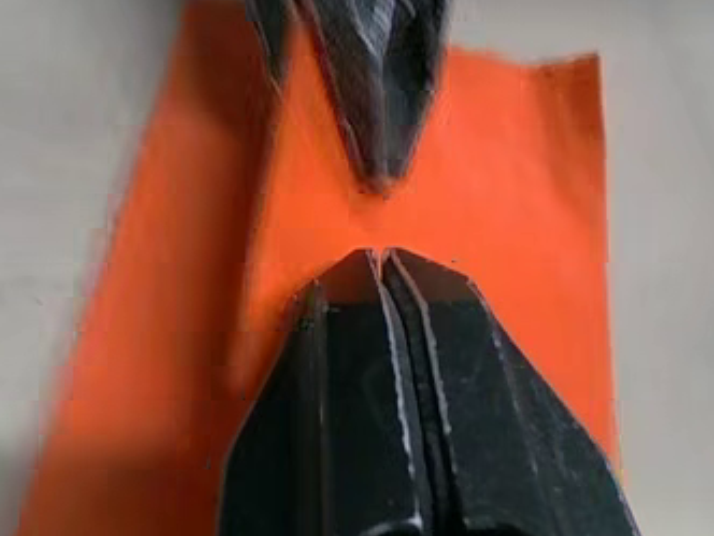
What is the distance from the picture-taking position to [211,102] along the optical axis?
129 millimetres

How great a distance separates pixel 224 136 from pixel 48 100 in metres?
0.028

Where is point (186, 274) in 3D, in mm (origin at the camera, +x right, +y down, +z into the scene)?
(-23, 1, 112)

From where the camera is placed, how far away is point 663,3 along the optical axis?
162mm

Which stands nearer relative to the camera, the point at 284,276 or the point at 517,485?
the point at 517,485

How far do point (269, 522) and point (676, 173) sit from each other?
10.1 centimetres

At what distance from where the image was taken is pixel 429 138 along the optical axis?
121 millimetres

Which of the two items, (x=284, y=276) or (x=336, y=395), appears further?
(x=284, y=276)

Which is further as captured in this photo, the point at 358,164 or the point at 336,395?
the point at 358,164

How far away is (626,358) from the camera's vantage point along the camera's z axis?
0.119m

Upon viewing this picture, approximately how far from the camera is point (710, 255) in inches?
5.14

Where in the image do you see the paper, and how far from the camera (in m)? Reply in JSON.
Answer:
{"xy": [519, 196], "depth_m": 0.121}

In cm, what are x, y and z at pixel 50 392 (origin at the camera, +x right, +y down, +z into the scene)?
(-3.8, 1.5, 10.4)

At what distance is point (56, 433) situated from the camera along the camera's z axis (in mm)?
102

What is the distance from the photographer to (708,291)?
0.127 metres

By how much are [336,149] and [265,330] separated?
0.031m

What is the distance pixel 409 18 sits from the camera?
0.393 ft

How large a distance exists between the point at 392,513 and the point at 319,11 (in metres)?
0.079
